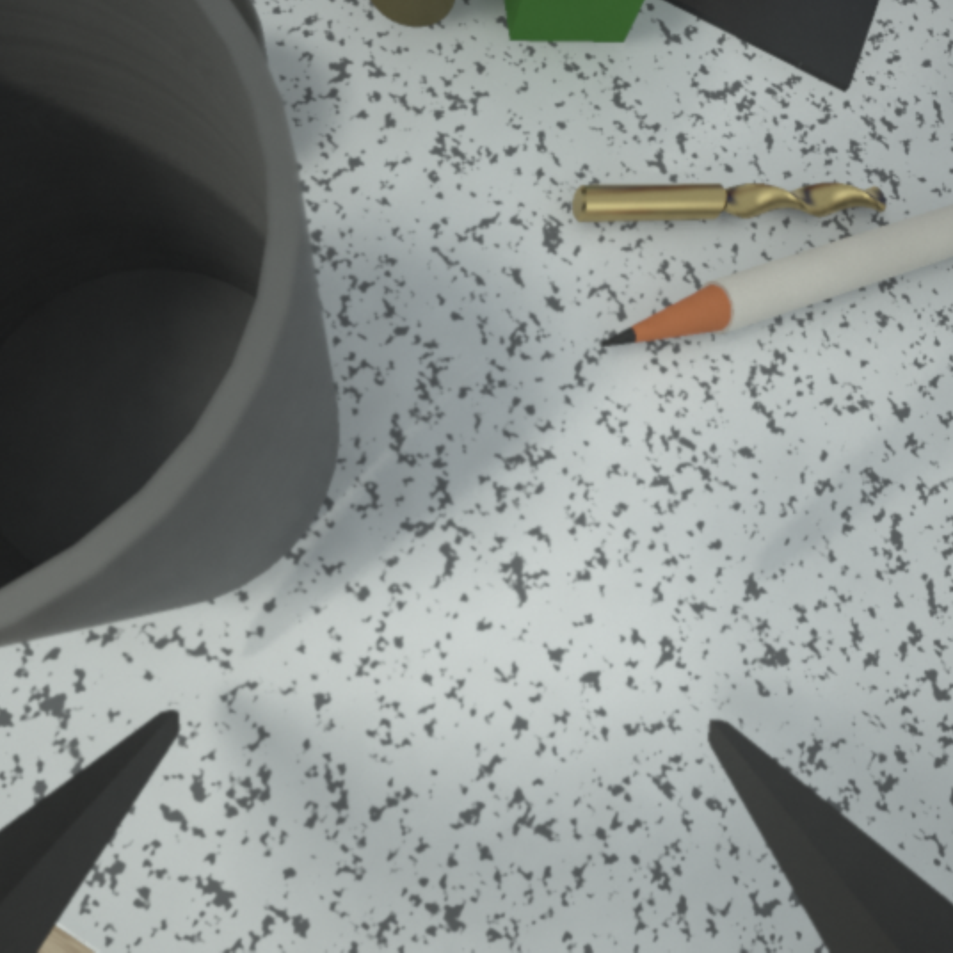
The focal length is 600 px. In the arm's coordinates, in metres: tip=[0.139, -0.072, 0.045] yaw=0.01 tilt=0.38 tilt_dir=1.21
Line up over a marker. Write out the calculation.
Marker: at (836, 267)
Going straight down, the gripper lands at: (431, 702)
Error right in the picture ≈ 0.106 m
Error up in the picture ≈ 0.114 m
Picture right, in the arm's axes = (cos(yaw), sin(yaw)) = (cos(0.01), sin(0.01)) = (1.000, 0.010)
Picture up, in the arm's axes = (-sin(yaw), cos(yaw)) = (-0.010, 1.000)
Move = error right × picture right + error up × picture up = 0.106 × (1.000, 0.010) + 0.114 × (-0.010, 1.000) = (0.105, 0.115) m
New position = tip + move = (0.139, -0.072) + (0.105, 0.115) = (0.244, 0.043) m
Length of the move = √(0.105² + 0.115²) = 0.156 m
Lined up before the move (within 0.02 m)? 0.156 ≥ 0.02, so no
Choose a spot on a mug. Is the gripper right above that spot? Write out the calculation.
Mug: at (47, 320)
Going straight down, the gripper lands at: (431, 702)
Error right in the picture ≈ -0.094 m
Error up in the picture ≈ 0.089 m
Picture right, in the arm's axes = (cos(yaw), sin(yaw)) = (cos(0.01), sin(0.01)) = (1.000, 0.010)
Picture up, in the arm's axes = (-sin(yaw), cos(yaw)) = (-0.010, 1.000)
Move = error right × picture right + error up × picture up = -0.094 × (1.000, 0.010) + 0.089 × (-0.010, 1.000) = (-0.095, 0.088) m
New position = tip + move = (0.139, -0.072) + (-0.095, 0.088) = (0.044, 0.016) m
Length of the move = √((-0.095)² + 0.088²) = 0.129 m
Lined up (within 0.02 m)? 0.129 ≥ 0.02, so no
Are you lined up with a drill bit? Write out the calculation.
Drill bit: at (715, 201)
Going straight down, the gripper lands at: (431, 702)
Error right in the picture ≈ 0.076 m
Error up in the picture ≈ 0.133 m
Picture right, in the arm's axes = (cos(yaw), sin(yaw)) = (cos(0.01), sin(0.01)) = (1.000, 0.010)
Picture up, in the arm's axes = (-sin(yaw), cos(yaw)) = (-0.010, 1.000)
Move = error right × picture right + error up × picture up = 0.076 × (1.000, 0.010) + 0.133 × (-0.010, 1.000) = (0.075, 0.134) m
New position = tip + move = (0.139, -0.072) + (0.075, 0.134) = (0.214, 0.062) m
Length of the move = √(0.075² + 0.134²) = 0.154 m
Lined up (within 0.02 m)? 0.154 ≥ 0.02, so no
